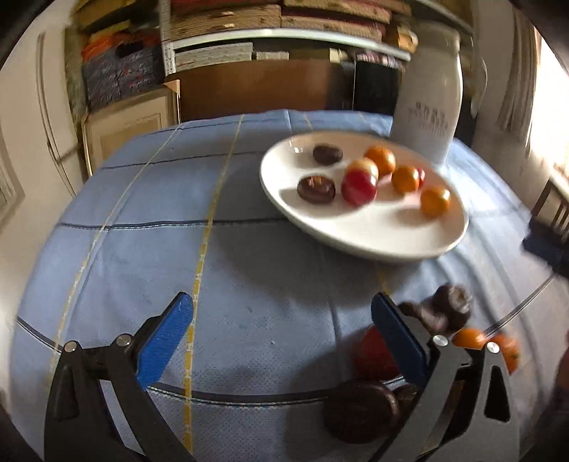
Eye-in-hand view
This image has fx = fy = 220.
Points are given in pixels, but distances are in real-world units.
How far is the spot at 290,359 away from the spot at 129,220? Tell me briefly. Around 0.240 m.
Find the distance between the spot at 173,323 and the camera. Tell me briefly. Approximately 0.086 m.
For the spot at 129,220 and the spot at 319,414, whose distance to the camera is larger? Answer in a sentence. I'd go with the spot at 129,220.
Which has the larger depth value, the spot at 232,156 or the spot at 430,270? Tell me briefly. Probably the spot at 232,156.
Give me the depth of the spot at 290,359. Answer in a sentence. That's 0.132 m.
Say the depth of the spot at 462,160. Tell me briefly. 0.373 m.
